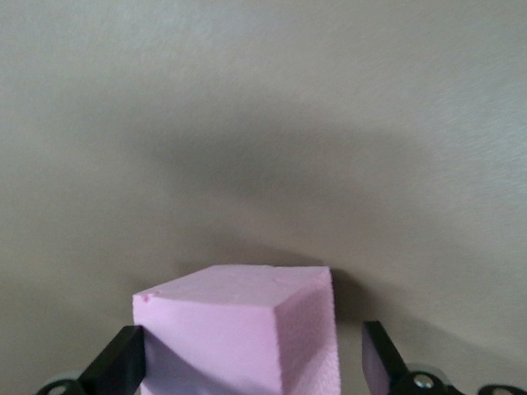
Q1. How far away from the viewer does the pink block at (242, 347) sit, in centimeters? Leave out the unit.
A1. 12.2

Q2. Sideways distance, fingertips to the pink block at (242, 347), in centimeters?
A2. left: 0.2

